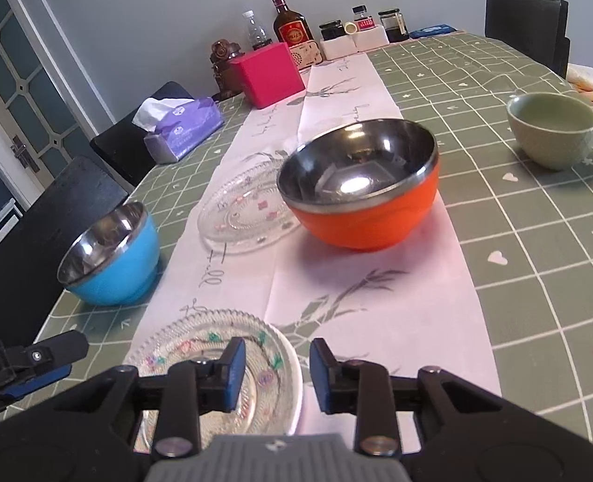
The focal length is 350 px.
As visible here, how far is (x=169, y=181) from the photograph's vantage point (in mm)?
589

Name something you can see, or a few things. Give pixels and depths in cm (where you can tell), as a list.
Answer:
- orange steel-lined bowl (362,185)
- small green bowl (552,127)
- blue steel-lined bowl (109,256)
- patterned glass plate (208,343)
- green checked table (563,274): 19.0 cm

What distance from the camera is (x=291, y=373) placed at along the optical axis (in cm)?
20.2

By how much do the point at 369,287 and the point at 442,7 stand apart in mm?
1017

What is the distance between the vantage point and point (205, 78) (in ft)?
3.49

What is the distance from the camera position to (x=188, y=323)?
0.26m

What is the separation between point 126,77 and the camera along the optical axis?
1078 millimetres

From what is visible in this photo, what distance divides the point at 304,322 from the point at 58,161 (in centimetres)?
185.1

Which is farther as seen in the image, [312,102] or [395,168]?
[312,102]

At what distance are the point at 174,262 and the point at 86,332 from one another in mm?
135

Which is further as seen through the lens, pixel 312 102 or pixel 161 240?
pixel 312 102

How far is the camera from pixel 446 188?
0.998 feet

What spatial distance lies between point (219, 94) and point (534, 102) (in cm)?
88.2

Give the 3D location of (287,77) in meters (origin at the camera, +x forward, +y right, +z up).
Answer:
(0.710, -0.016, 0.358)

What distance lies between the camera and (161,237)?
1.434 ft

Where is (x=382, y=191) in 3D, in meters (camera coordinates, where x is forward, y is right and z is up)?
(0.212, 0.054, 0.031)

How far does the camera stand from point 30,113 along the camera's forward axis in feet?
4.32

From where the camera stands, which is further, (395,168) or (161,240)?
(161,240)
